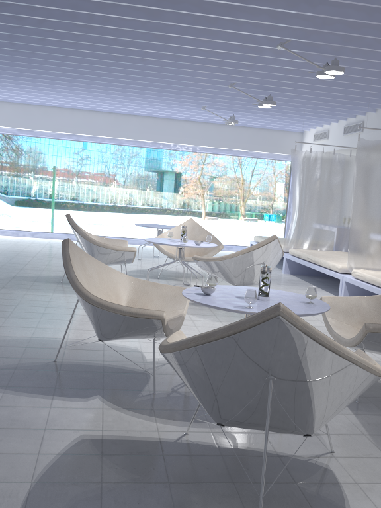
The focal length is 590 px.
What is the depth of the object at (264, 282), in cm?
325.8
